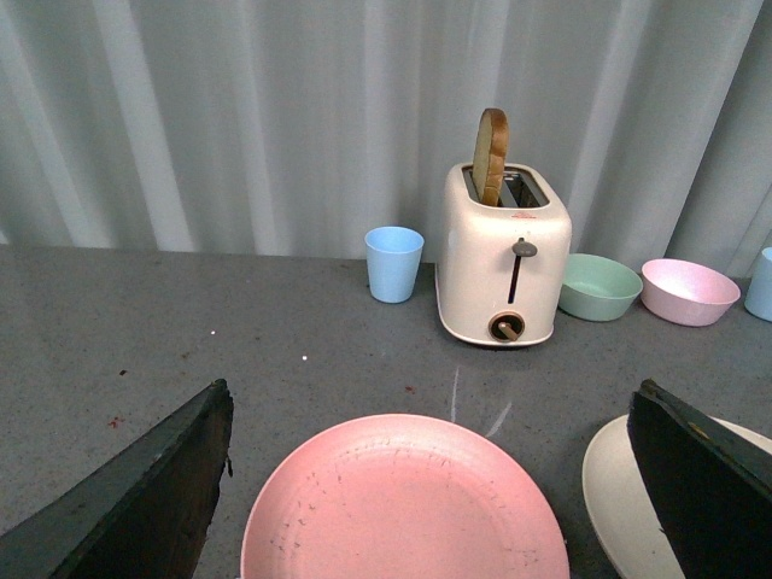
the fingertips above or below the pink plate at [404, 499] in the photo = above
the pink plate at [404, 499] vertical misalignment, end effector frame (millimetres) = down 278
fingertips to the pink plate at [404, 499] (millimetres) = 334
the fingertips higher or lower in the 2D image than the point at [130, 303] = lower
